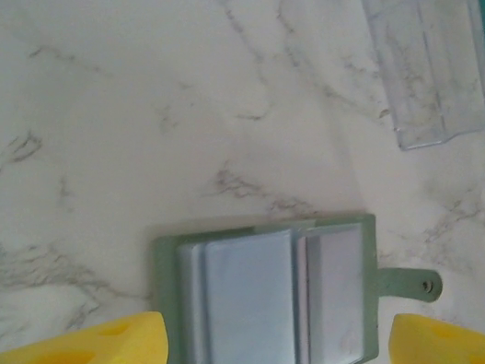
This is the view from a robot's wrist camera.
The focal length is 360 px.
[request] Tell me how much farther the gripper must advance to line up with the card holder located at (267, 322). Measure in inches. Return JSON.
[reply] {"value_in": 2.6}
